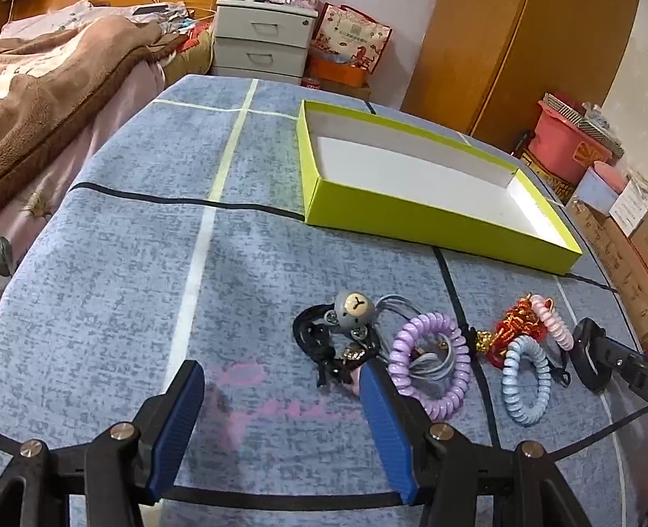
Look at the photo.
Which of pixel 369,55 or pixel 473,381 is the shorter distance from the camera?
pixel 473,381

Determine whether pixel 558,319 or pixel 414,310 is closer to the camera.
pixel 414,310

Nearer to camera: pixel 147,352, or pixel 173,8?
pixel 147,352

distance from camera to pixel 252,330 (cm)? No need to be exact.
15 cm

